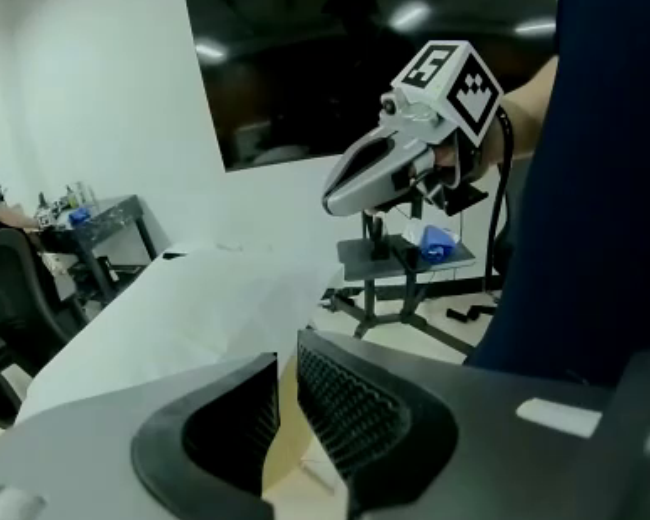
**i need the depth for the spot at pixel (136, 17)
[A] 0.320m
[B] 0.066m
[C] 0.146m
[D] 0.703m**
D

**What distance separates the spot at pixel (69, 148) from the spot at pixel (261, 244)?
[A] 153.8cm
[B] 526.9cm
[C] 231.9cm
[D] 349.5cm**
A

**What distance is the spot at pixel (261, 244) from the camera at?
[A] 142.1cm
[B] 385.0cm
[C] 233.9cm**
A

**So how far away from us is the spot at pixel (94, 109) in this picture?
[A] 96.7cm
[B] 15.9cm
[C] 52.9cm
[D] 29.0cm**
A

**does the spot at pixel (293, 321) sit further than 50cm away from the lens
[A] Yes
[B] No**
B

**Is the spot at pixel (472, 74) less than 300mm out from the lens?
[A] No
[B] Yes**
B

